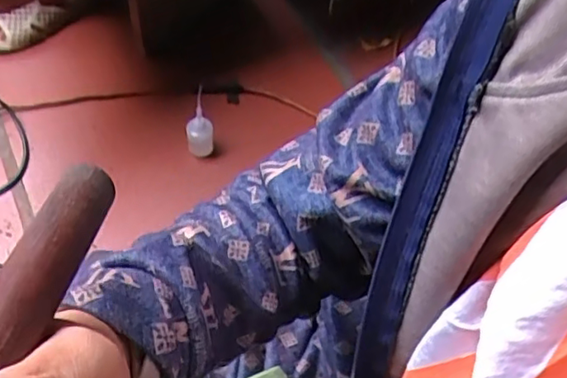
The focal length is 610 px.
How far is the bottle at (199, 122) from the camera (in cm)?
82.5
